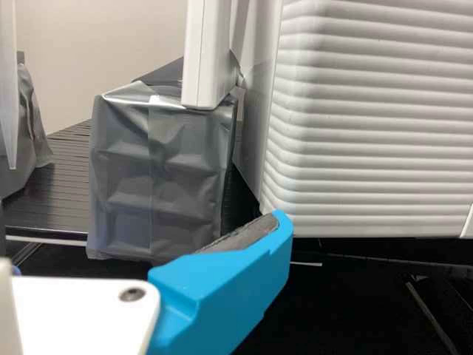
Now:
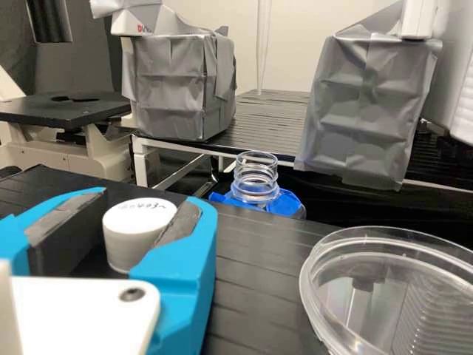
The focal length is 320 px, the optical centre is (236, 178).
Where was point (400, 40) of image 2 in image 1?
[184, 107]
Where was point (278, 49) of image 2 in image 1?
[133, 69]
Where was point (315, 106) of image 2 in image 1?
[98, 183]
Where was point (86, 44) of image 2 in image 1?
out of view
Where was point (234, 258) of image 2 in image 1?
out of view
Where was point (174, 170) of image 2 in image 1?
out of view
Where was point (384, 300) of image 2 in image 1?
out of view
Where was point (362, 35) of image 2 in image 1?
[142, 95]
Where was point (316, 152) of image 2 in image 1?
[111, 238]
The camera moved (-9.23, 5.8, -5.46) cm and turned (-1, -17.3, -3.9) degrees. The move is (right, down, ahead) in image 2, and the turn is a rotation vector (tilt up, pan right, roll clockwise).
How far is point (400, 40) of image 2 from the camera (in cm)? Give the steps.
Same point in image 1: (184, 107)
Lens distortion: small
Without the rotation = (184, 107) rotated by (1, 17.3, 3.9) degrees = (286, 101)
Disparity in x = 286 - 400 = -114 px
Pixels from centre = 286 - 236 = 50 px
Depth = (focal length × move right - pixels from centre × move ahead) / disparity = (320 × (-9.23) - 50 × (-5.46)) / (-114) = (-2953.6 - (-273)) / (-114) = -2680.6 / (-114) = 23.5 cm
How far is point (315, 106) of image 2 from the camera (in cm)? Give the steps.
Same point in image 1: (98, 183)
Lens distortion: small
Without the rotation = (98, 183) rotated by (1, 17.3, 3.9) degrees = (202, 172)
Disparity in x = 202 - 315 = -113 px
Pixels from centre = 202 - 236 = -34 px
Depth = (focal length × move right - pixels from centre × move ahead) / disparity = (320 × (-9.23) - (-34) × (-5.46)) / (-113) = (-2953.6 - 185.64) / (-113) = -3139.24 / (-113) = 27.8 cm
